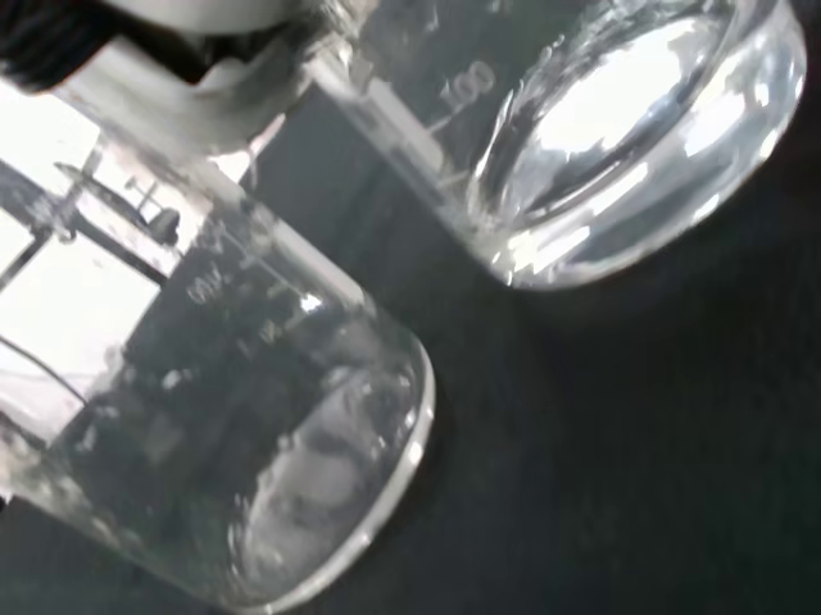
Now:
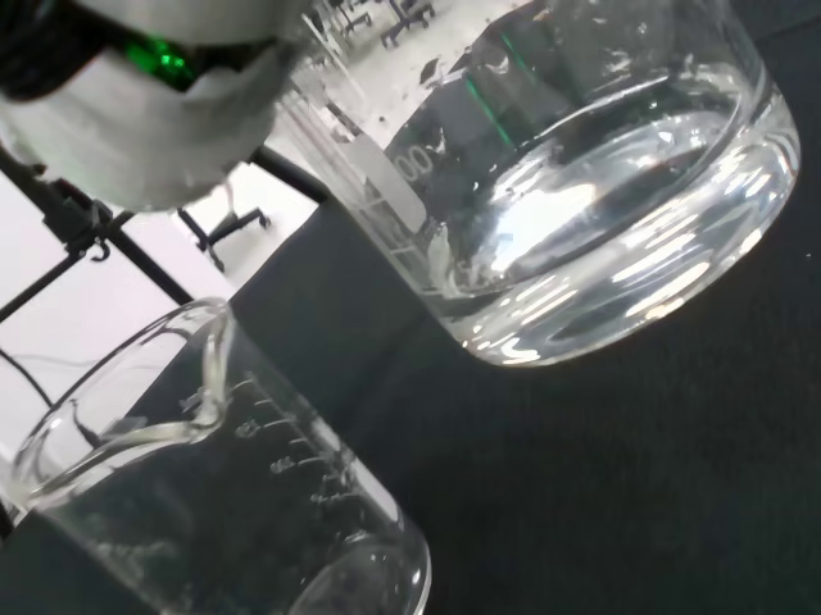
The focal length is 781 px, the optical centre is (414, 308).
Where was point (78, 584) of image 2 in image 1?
[48, 542]
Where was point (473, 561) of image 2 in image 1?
[491, 340]
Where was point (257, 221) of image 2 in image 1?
hidden
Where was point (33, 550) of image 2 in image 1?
[12, 524]
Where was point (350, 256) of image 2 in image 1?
[322, 133]
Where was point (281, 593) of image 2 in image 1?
[194, 413]
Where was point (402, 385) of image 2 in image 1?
[383, 209]
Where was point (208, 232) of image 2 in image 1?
hidden
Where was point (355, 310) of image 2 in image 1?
[329, 173]
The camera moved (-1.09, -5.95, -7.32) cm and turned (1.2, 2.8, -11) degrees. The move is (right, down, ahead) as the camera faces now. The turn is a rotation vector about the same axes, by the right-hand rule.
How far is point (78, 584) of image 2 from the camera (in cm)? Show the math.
In image 1: (48, 542)
Lens distortion: small
Corrected for the turn = (48, 542) rotated by (-1.2, -2.8, 11) degrees = (-43, 486)
Shift in x = -43 - 78 = -121 px
Pixels from centre = -43 - 414 = -457 px
Depth = (focal length * move right - pixels from centre * move ahead) / shift = (781 * (-1.09) - (-457) * (-7.32)) / (-121) = (-851.29 - 3345.24) / (-121) = -4196.53 / (-121) = 34.7 cm
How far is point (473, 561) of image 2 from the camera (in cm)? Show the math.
In image 1: (491, 340)
Lens distortion: small
Corrected for the turn = (491, 340) rotated by (-1.2, -2.8, 11) degrees = (444, 367)
Shift in y = 367 - 561 = -194 px
Pixels from centre = 367 - 308 = 59 px
Depth = (focal length * move down - pixels from centre * move ahead) / shift = (781 * (-5.95) - 59 * (-7.32)) / (-194) = (-4646.95 - (-431.88)) / (-194) = -4215.07 / (-194) = 21.7 cm
